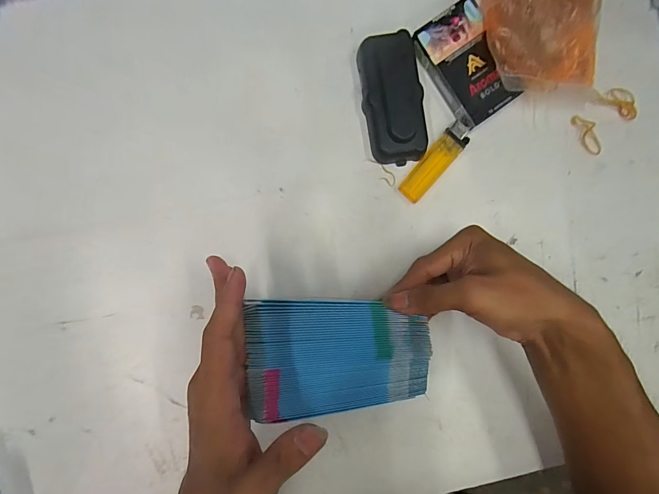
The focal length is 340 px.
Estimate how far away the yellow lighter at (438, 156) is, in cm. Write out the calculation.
Edge pixels: (466, 125), (404, 196)
Actual size: about 8.7 cm
Apparent size = sqrt((466 - 404)^2 + (196 - 125)^2) = 94 px
Distance from the camera = focal length * actual size / apparent size = 340 * 8.7 / 94 = 31.5 cm
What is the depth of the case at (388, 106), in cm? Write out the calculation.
Edge pixels: (378, 34), (405, 165)
Actual size: about 11.9 cm
Apparent size = sqrt((405 - 378)^2 + (165 - 34)^2) = 134 px
Distance from the camera = focal length * actual size / apparent size = 340 * 11.9 / 134 = 30.2 cm
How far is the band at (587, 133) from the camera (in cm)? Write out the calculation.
Edge pixels: (577, 115), (596, 156)
Actual size: about 4.3 cm
Apparent size = sqrt((596 - 577)^2 + (156 - 115)^2) = 45 px
Distance from the camera = focal length * actual size / apparent size = 340 * 4.3 / 45 = 32.5 cm
